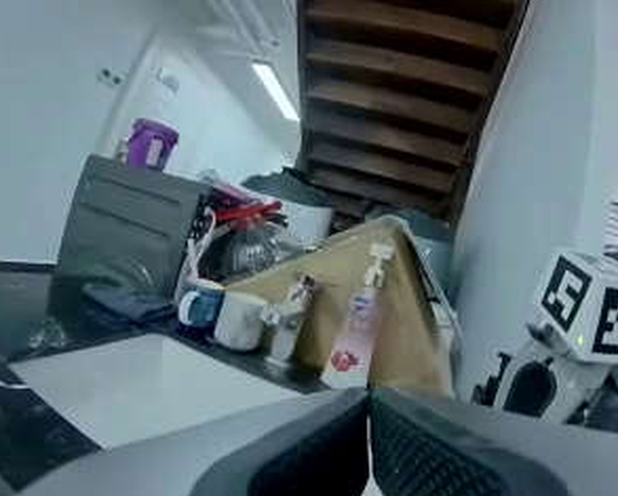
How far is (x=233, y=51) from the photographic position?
2654 millimetres

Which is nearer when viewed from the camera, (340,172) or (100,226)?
(100,226)

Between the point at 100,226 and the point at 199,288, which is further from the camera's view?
the point at 100,226

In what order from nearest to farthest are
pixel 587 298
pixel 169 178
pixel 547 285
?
pixel 587 298 → pixel 547 285 → pixel 169 178

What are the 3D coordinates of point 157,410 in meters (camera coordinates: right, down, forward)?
(-0.260, 0.269, 0.493)

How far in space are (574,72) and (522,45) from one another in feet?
3.629

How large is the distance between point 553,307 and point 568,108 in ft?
3.438

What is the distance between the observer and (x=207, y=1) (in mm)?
2199

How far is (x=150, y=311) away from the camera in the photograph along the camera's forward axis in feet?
1.874

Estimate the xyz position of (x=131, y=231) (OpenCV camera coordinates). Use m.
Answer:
(-0.506, -0.045, 0.876)

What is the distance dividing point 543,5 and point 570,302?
201.5 cm

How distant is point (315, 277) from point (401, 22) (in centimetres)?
164.3

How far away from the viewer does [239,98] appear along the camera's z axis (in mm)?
3390

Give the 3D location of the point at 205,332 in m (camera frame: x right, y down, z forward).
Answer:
(-0.195, 0.157, 0.589)

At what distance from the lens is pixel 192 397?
20.74 inches

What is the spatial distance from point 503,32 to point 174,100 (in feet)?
8.435

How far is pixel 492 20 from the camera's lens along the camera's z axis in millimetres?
1296

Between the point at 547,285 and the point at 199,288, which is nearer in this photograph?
the point at 547,285

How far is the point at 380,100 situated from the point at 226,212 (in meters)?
1.519

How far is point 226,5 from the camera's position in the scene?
78.65 inches

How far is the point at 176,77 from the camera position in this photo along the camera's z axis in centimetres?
251.6

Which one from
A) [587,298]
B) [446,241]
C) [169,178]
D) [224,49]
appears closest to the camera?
[587,298]

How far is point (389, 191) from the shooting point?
2495mm
